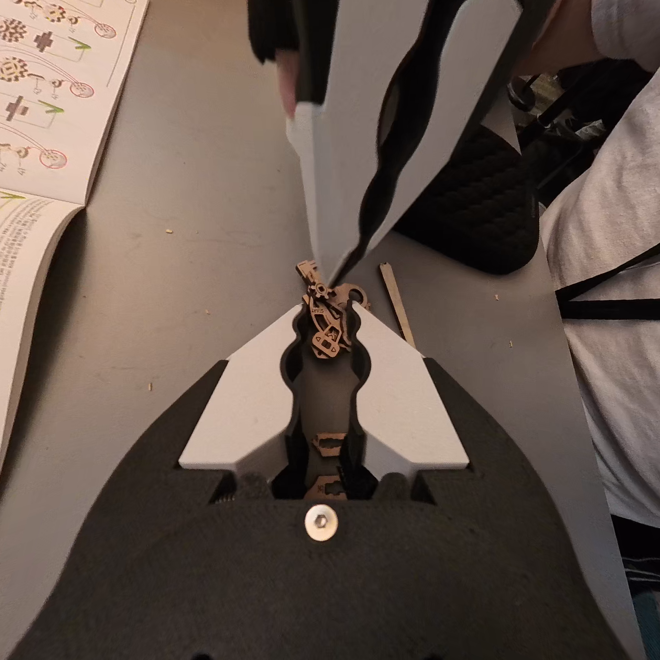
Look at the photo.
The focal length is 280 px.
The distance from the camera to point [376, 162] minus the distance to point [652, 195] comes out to -4.2 inches.
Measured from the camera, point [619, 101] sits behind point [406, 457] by 45.8 inches.
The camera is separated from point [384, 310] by 6.9 inches.
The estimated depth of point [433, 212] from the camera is 7.3 inches.
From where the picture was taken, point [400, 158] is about 3.8 inches away.
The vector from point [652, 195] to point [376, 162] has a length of 9.6 inches.
